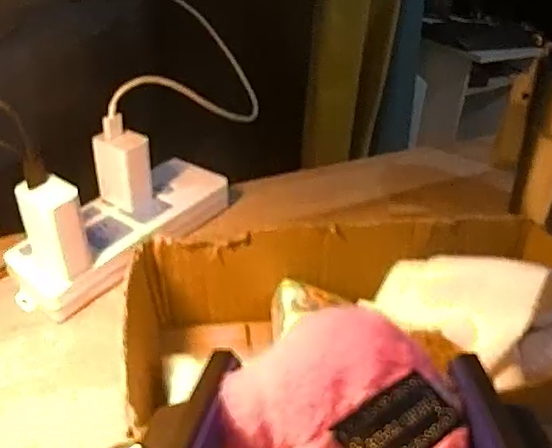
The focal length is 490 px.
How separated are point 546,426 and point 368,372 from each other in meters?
0.215

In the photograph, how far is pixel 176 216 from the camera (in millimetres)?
375

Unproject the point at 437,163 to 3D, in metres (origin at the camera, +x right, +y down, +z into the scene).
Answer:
(0.176, -0.069, 0.515)

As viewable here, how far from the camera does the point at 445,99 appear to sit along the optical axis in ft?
3.767

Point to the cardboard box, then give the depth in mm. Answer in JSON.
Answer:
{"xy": [202, 278], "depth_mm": 287}

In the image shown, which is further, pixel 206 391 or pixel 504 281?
pixel 504 281

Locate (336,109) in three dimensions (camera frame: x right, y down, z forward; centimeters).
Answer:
(11.7, -22.9, 94.3)

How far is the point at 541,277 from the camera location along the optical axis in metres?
0.216

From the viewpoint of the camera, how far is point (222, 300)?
0.296 m

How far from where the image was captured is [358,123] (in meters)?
1.019

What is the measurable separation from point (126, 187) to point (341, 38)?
638 mm

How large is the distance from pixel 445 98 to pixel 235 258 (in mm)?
1027

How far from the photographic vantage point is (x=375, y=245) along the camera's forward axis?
29.4 centimetres

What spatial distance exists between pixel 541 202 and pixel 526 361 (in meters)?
0.195

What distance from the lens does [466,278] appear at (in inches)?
9.94

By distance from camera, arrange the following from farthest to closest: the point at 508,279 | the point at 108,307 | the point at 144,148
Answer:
the point at 144,148
the point at 108,307
the point at 508,279

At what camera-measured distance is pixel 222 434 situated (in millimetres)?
99

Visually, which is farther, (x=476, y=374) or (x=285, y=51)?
(x=285, y=51)
